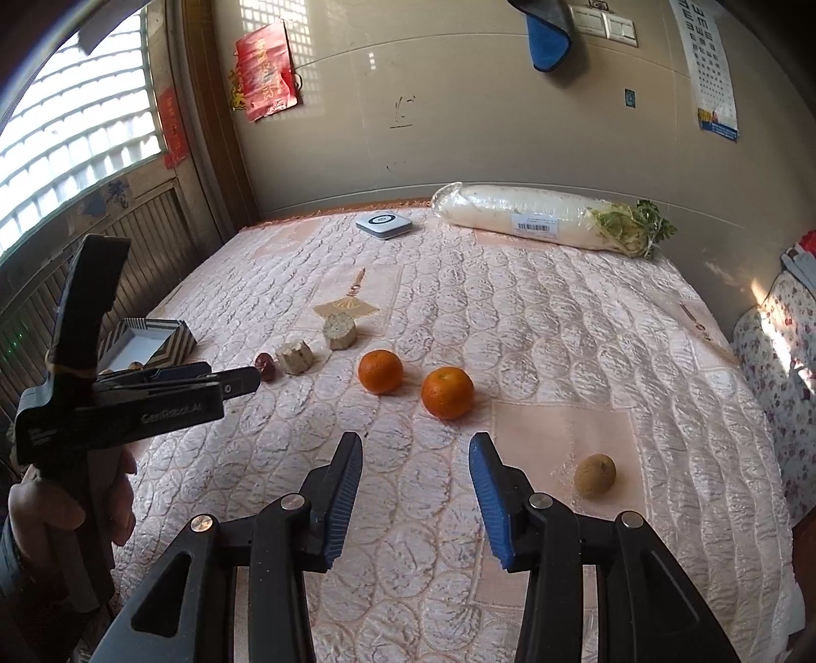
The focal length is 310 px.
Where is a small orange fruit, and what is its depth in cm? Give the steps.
Position in the image: (449, 390)
Edge pixels: (436, 369), (459, 416)
Apparent span = sqrt((459 - 436)^2 + (416 - 369)^2) = 52 px
Actual span ≈ 3.4 cm
Depth = focal length * actual span / apparent span = 310 * 3.4 / 52 = 20.3 cm
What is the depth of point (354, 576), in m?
0.137
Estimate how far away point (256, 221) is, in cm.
78.8
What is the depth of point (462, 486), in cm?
16.8
